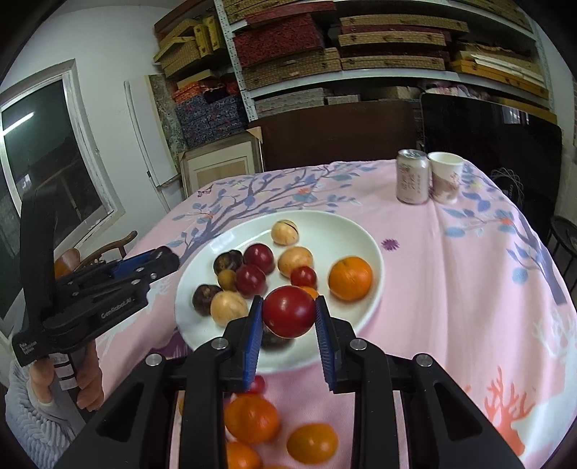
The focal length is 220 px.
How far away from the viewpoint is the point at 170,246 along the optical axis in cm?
43.1

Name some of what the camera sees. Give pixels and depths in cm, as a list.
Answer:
- can (412, 177): 32.7 cm
- paper cup (444, 177): 30.5 cm
- red tomato (289, 311): 10.8 cm

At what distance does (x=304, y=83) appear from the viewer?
0.912m

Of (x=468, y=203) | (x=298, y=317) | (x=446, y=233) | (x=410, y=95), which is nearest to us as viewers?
(x=298, y=317)

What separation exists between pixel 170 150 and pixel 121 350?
1495 mm

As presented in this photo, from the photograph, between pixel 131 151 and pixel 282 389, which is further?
pixel 131 151

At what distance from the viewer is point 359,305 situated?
213 mm

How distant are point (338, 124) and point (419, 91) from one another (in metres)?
0.526

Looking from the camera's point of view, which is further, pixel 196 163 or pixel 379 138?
pixel 196 163

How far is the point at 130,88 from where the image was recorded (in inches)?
34.02

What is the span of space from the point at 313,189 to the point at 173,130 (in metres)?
1.403

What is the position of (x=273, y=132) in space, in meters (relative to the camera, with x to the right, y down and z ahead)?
(-0.091, -0.619, 1.103)

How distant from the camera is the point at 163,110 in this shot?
1156 mm

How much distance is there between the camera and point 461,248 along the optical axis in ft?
0.786

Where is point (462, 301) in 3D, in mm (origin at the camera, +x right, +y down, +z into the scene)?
(188, 60, 183)

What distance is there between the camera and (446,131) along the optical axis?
0.715 meters

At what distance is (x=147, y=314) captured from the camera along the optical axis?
0.939 feet

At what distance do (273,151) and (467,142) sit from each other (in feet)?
3.336
